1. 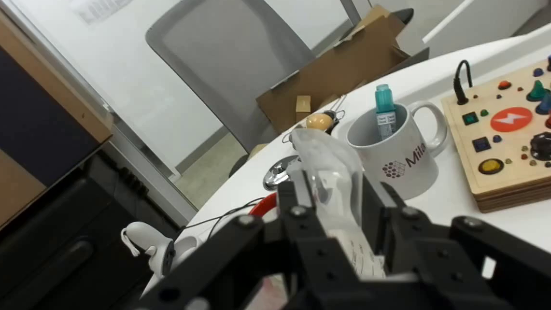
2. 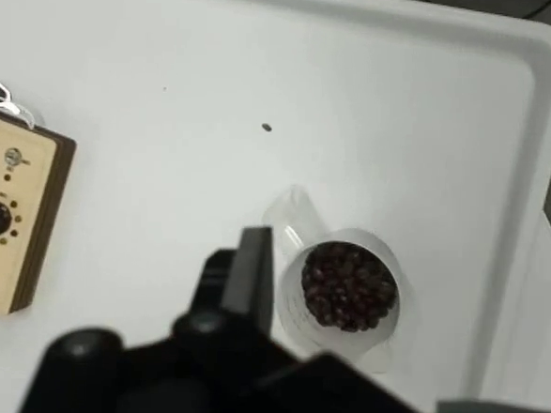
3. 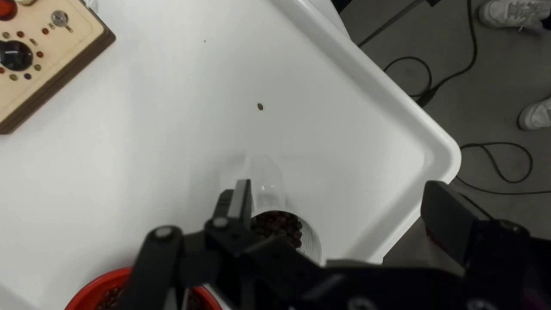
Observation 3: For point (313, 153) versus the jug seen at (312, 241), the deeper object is point (313, 153).
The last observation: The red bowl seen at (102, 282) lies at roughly 28.4 centimetres from the camera.
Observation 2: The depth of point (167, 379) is 11.2 centimetres.
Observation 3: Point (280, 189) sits 34.2 centimetres from the camera.
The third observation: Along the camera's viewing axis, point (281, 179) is 35.2 centimetres out.
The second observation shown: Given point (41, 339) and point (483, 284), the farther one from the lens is point (41, 339).
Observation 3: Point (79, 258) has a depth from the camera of 33.9 centimetres.
